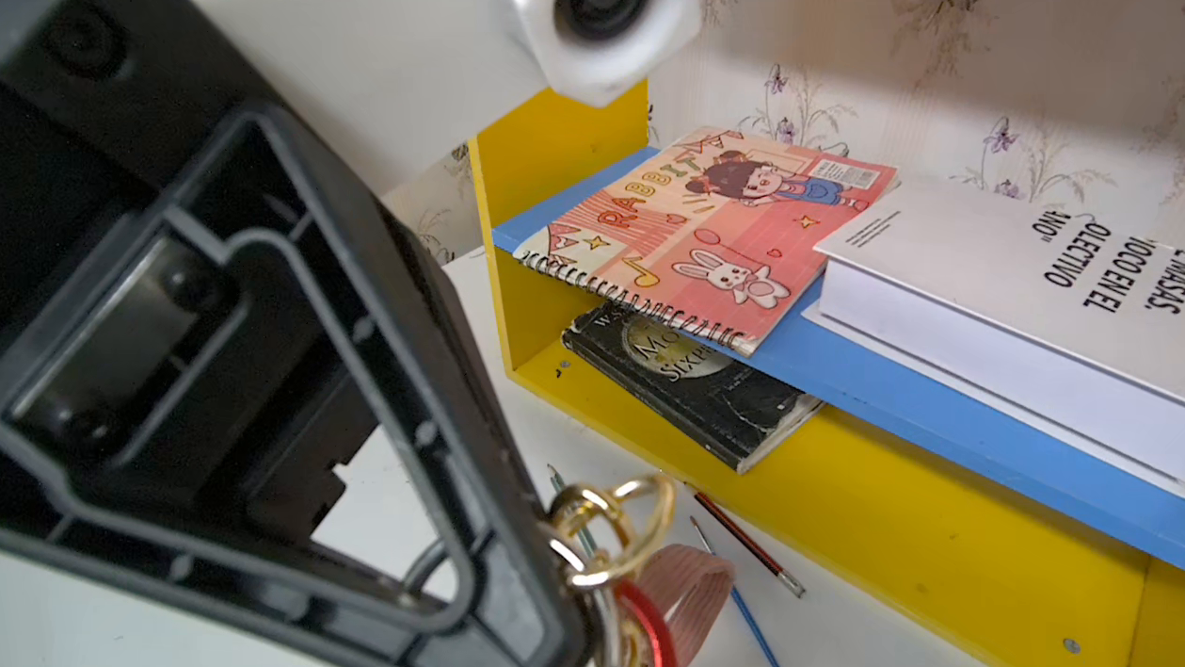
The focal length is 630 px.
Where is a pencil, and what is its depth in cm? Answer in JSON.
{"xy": [702, 496], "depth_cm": 48.1}
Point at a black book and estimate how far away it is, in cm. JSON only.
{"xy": [721, 398], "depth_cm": 52.1}
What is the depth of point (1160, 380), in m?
0.294
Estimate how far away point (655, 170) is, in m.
0.543
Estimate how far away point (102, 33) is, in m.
0.070
